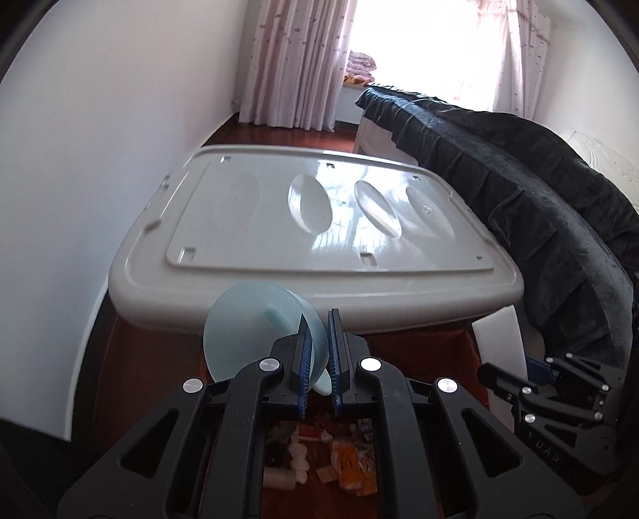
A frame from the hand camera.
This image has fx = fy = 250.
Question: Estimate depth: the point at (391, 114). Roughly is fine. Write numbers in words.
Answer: nine hundred seven millimetres

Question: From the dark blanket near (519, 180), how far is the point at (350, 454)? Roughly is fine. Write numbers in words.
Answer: six hundred fifty-eight millimetres

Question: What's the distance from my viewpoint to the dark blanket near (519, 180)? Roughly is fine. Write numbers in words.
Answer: three hundred eighty millimetres

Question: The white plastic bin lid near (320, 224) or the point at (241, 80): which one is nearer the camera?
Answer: the white plastic bin lid near (320, 224)

